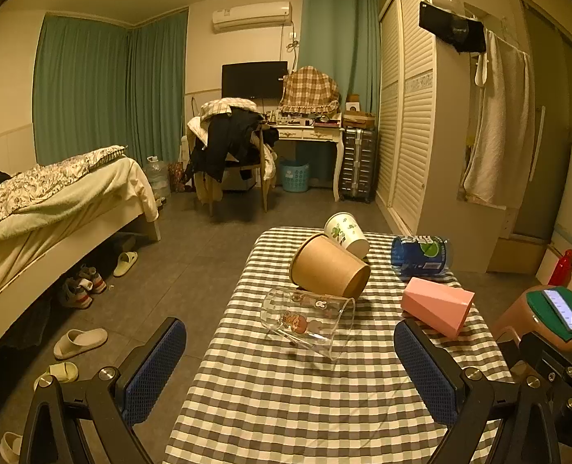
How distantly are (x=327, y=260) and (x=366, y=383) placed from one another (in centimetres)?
16.5

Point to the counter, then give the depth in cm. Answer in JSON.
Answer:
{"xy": [299, 410], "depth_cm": 20.0}

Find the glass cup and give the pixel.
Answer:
[307,322]

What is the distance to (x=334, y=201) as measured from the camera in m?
2.39

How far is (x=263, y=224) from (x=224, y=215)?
37.5cm

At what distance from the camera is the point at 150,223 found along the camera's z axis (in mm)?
1540

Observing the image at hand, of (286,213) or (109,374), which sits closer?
(109,374)

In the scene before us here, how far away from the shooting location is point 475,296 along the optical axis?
42.33 inches

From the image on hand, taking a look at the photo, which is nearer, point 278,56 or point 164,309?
point 164,309

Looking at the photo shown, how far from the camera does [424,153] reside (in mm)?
1230

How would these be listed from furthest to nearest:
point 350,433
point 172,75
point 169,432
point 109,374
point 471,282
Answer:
point 172,75
point 471,282
point 169,432
point 350,433
point 109,374

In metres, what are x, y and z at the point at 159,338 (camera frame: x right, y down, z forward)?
(-0.051, 0.041, 0.085)

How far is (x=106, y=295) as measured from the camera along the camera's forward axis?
1062 mm

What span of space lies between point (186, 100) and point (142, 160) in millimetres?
1071

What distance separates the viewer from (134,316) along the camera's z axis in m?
0.96

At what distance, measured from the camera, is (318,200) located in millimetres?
2407

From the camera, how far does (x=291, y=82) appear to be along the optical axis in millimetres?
2293

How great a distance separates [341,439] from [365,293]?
9.31 inches

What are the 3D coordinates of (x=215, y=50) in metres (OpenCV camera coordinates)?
(-0.829, -2.152, 2.326)
